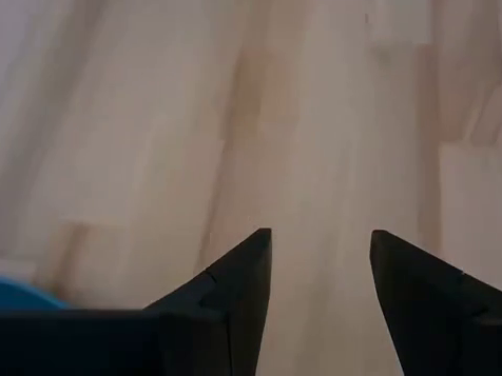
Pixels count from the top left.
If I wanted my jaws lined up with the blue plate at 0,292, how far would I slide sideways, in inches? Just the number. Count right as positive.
-6.5
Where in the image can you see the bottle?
Bottle not found
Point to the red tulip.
Can't see any red tulip
